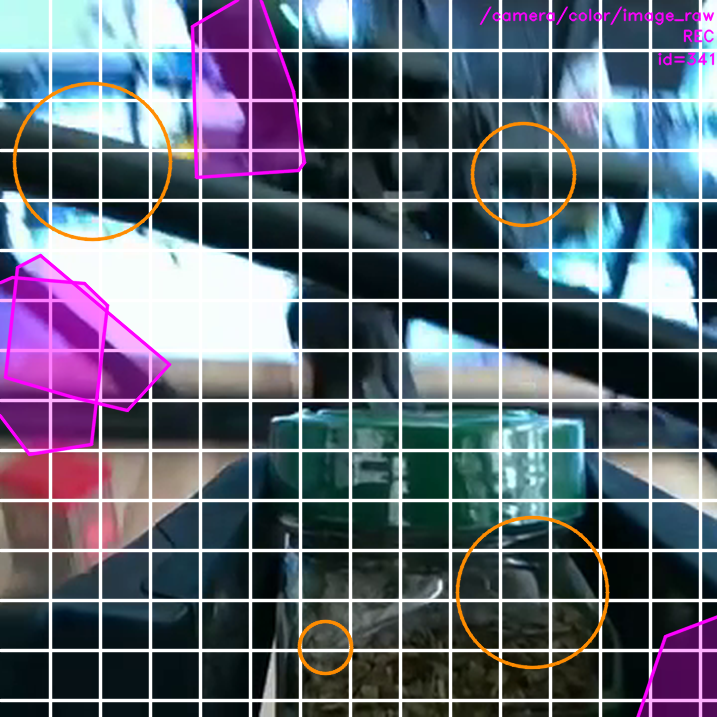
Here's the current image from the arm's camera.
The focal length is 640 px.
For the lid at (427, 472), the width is 13 millimetres.
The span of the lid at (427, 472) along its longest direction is 38 millimetres.
